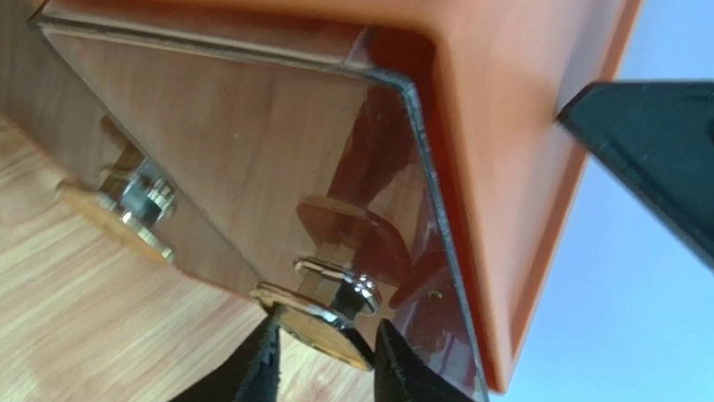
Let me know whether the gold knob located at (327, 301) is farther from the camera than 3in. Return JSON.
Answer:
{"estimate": true}
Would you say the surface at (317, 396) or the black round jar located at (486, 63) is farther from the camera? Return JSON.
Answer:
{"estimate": null}
